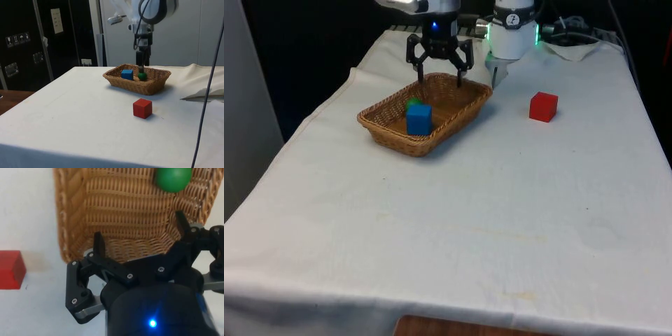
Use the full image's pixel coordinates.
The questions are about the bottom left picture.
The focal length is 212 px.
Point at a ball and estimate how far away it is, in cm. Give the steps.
Location: (173, 178)
Edges: (155, 180), (190, 180)
Span in pixels = 190 - 155 = 35 px
Actual span ≈ 4.3 cm
Distance = focal length · actual span / span in pixels = 212 · 4.3 / 35 = 26.0 cm
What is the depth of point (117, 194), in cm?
29.8
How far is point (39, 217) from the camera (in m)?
0.333
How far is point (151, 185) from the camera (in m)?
0.293
